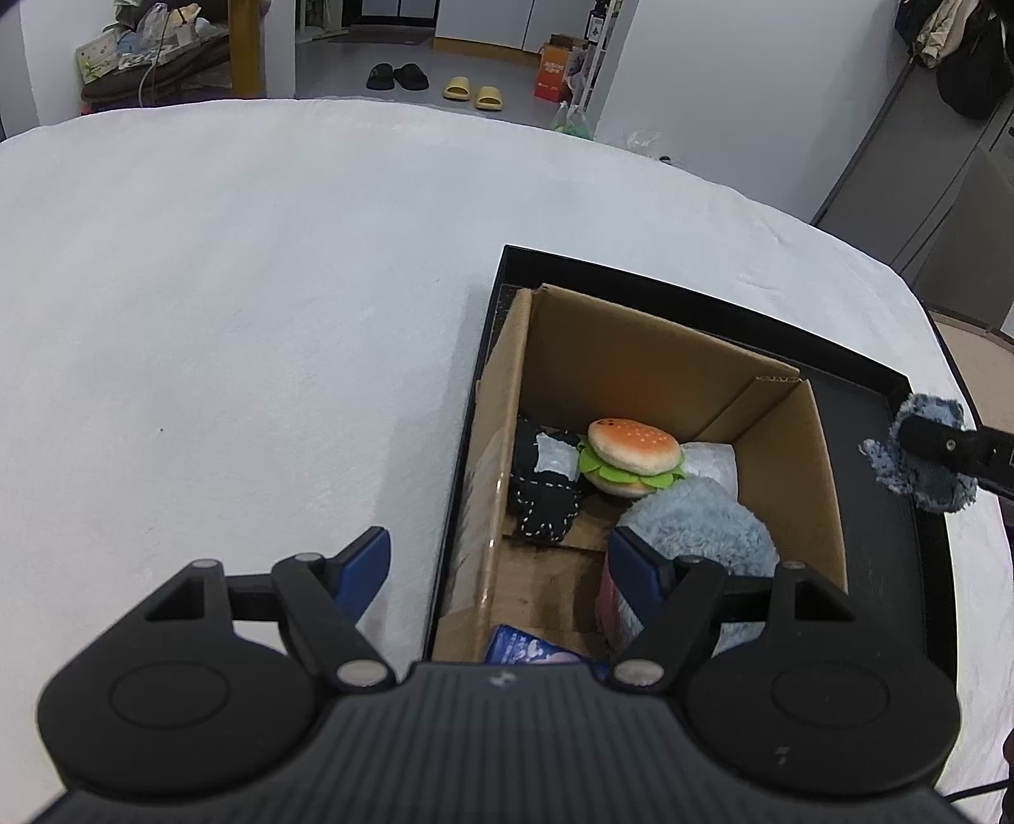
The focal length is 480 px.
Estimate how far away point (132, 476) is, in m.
0.206
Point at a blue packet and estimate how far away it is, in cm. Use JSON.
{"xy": [512, 644], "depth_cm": 17.0}
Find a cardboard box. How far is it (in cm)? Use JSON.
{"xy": [561, 49], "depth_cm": 147.7}
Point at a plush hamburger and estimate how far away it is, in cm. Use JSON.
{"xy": [628, 459], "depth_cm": 20.1}
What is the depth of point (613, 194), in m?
0.447
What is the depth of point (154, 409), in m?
0.230
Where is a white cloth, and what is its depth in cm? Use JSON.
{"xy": [244, 298], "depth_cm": 28.6}
